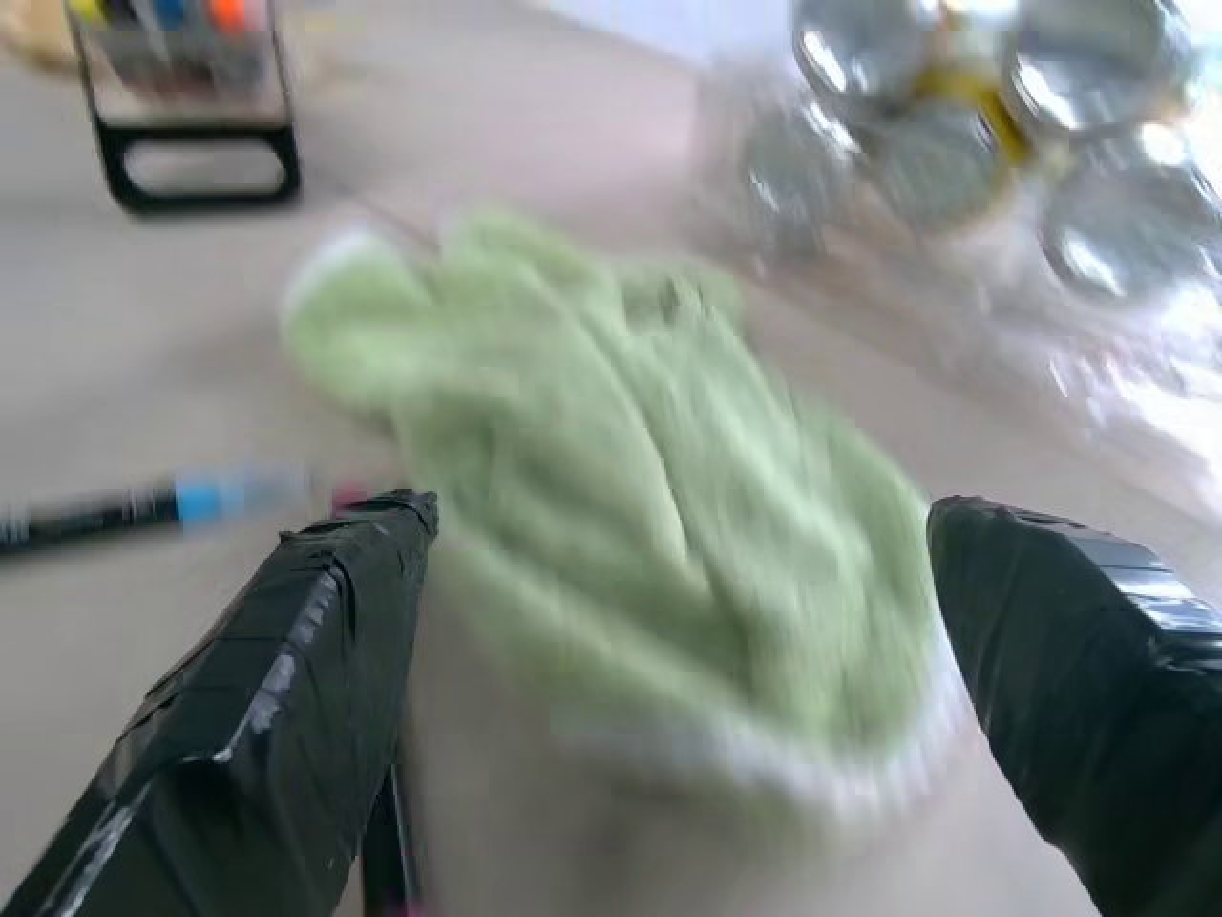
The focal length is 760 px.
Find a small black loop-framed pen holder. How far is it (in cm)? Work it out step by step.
Position in the image: (184, 77)
Edges: (89, 113), (287, 87)
Size in the image = √((287 - 89)² + (113 - 87)²) = 200 px
Real size ≈ 7.9 cm
Depth = focal length · real size / size in the image = 760 · 7.9 / 200 = 30.0 cm
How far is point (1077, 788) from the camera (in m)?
0.07
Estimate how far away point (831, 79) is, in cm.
29.6
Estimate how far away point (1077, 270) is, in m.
0.27
